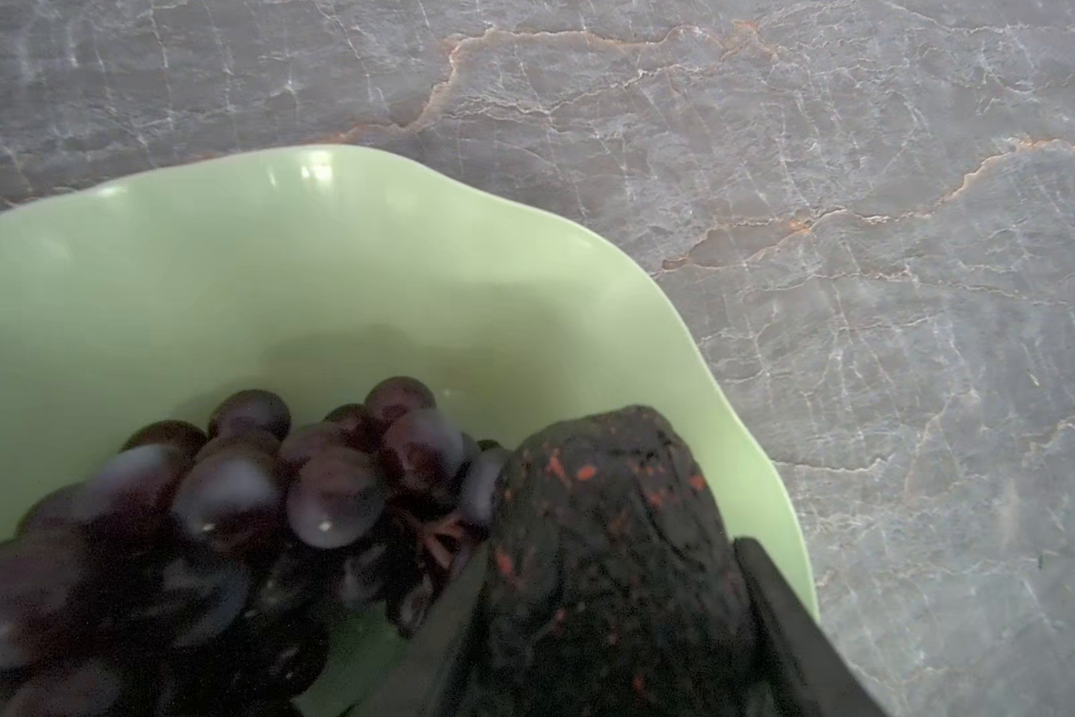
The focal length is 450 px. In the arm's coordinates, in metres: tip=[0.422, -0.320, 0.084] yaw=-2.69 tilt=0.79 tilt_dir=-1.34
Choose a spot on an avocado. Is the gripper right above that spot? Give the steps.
Avocado: pixel (611, 528)
Going straight down, the gripper lands at: (600, 573)
Error right in the image ≈ -0.004 m
Error up in the image ≈ 0.012 m
Image right, in the arm's axes = (cos(yaw), sin(yaw)) = (cos(-2.69), sin(-2.69)) = (-0.900, -0.436)
Image up, in the arm's axes = (-sin(yaw), cos(yaw)) = (0.436, -0.900)
Move = error right × image right + error up × image up = -0.004 × (-0.900, -0.436) + 0.012 × (0.436, -0.900) = (0.009, -0.009) m
Target = tip + move = (0.422, -0.320) + (0.009, -0.009) = (0.431, -0.329) m
Distance to move = √(0.009² + (-0.009)²) = 0.013 m
Lined up (within 0.02 m)? 0.013 < 0.02, so yes
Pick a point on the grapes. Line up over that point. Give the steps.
Grapes: pixel (249, 501)
Going straight down, the gripper lands at: (600, 573)
Error right in the image ≈ -0.067 m
Error up in the image ≈ 0.015 m
Image right, in the arm's axes = (cos(yaw), sin(yaw)) = (cos(-2.69), sin(-2.69)) = (-0.900, -0.436)
Image up, in the arm's axes = (-sin(yaw), cos(yaw)) = (0.436, -0.900)
Move = error right × image right + error up × image up = -0.067 × (-0.900, -0.436) + 0.015 × (0.436, -0.900) = (0.067, 0.016) m
Target = tip + move = (0.422, -0.320) + (0.067, 0.016) = (0.489, -0.304) m
Distance to move = √(0.067² + 0.016²) = 0.069 m
Lined up already (within 0.02 m)? 0.069 ≥ 0.02, so no
